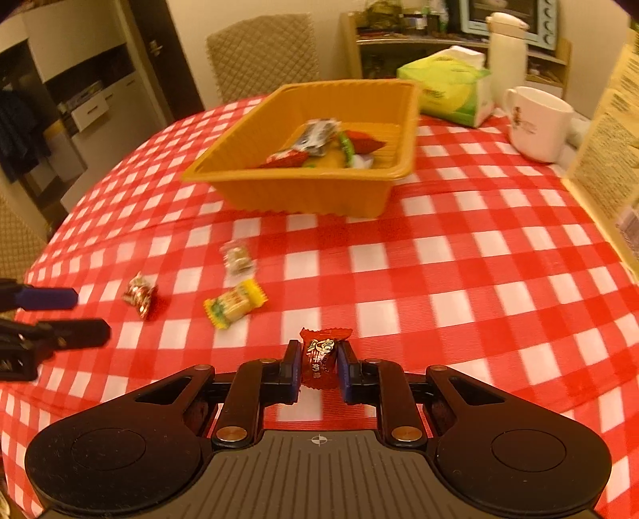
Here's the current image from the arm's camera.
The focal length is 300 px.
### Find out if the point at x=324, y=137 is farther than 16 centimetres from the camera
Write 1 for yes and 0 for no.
1

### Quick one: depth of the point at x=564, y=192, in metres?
Looks like 0.253 metres.

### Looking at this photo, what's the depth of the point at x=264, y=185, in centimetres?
The point at x=264, y=185 sits about 25.6 centimetres away.

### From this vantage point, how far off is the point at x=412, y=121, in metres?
It's roughly 0.251 metres from the lens.

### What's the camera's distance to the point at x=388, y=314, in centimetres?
The camera is 20.9 centimetres from the point at x=388, y=314.

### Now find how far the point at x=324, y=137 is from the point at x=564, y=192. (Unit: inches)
About 12.0 inches apart.

